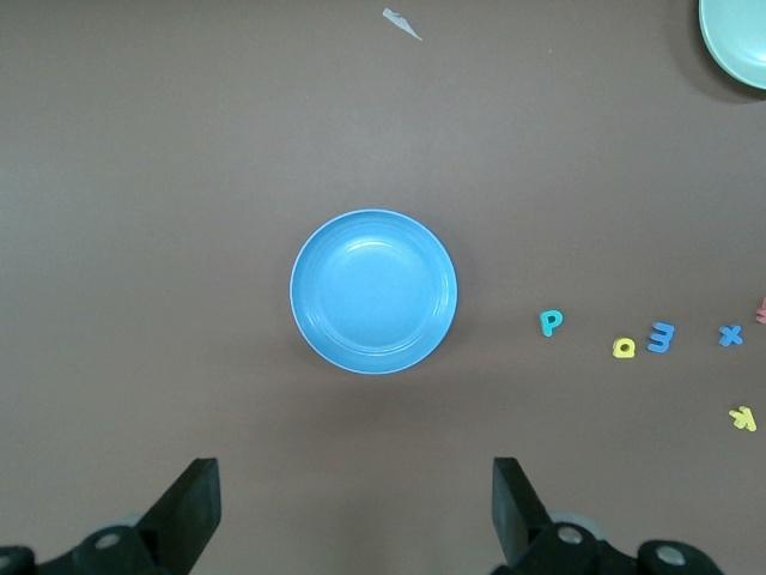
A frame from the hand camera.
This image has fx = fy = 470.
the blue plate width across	199 mm
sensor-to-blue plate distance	566 mm
